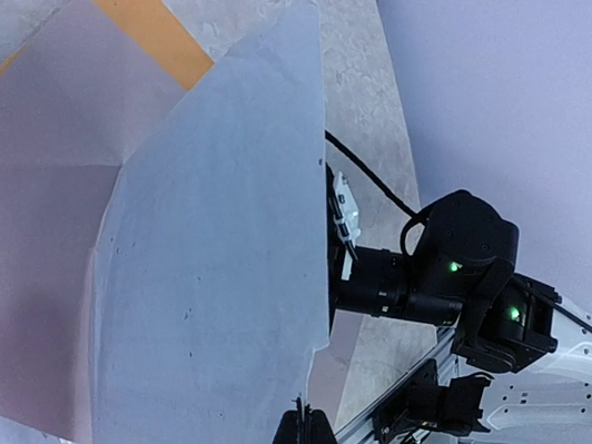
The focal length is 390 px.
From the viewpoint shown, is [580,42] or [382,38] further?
[382,38]

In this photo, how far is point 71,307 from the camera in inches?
9.64

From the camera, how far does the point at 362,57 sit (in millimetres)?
588

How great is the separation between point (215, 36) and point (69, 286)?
291 millimetres

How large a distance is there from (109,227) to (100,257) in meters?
0.02

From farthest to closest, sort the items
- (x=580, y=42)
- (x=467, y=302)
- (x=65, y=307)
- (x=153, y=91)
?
1. (x=580, y=42)
2. (x=153, y=91)
3. (x=467, y=302)
4. (x=65, y=307)

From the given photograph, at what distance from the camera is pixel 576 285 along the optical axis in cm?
55.3

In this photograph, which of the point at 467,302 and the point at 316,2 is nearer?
the point at 467,302

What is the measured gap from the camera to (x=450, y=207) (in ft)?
0.88

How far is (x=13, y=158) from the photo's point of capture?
0.22 meters

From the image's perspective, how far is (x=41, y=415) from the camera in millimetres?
214

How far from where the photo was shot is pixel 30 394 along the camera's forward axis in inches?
8.33

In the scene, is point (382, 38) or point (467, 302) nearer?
point (467, 302)

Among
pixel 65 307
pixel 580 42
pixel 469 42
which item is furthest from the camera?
pixel 469 42

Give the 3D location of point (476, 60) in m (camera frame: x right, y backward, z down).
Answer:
(0.328, -0.623, -0.295)

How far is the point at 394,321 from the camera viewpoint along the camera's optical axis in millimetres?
573

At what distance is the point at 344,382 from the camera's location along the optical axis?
1.565 feet

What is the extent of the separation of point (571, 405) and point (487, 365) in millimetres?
195

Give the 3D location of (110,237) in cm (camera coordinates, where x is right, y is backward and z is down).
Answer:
(-13.1, -25.7, 1.1)

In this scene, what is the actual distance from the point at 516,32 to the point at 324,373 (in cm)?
63.4

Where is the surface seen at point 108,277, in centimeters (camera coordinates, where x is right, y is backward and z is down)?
(-12.8, -24.6, 3.7)

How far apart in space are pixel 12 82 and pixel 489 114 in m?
0.69

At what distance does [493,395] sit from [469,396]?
0.133 feet
